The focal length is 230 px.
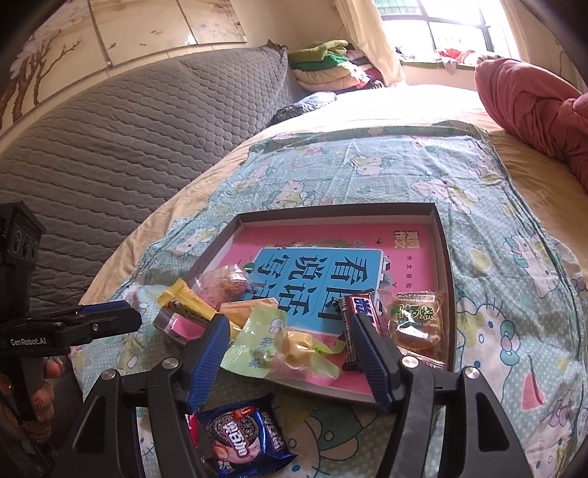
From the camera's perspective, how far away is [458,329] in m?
0.147

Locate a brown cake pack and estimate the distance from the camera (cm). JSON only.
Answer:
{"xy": [415, 323], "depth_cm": 14.1}

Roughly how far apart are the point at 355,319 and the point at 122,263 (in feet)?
1.856

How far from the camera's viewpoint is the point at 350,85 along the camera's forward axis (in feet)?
4.625

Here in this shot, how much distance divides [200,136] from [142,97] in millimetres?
306

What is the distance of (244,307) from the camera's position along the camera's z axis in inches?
8.64

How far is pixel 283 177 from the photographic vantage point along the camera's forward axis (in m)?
0.502

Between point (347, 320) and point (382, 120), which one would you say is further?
point (382, 120)

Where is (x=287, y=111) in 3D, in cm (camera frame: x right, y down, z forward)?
(-3.3, -68.8, 110.1)

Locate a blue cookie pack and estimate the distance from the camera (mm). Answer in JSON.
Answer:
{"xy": [244, 438], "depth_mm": 114}

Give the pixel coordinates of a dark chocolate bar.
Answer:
[348,329]

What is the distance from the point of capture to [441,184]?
1.036 feet

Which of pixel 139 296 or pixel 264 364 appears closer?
pixel 264 364

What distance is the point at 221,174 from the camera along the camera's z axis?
0.664 metres

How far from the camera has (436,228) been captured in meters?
0.225

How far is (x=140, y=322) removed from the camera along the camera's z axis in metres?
0.136

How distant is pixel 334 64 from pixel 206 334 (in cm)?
188.8

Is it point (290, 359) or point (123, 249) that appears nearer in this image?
point (290, 359)

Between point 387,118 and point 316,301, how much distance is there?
70.6 cm

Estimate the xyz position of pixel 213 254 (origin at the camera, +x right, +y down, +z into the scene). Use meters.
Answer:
(-0.119, 0.022, 0.325)
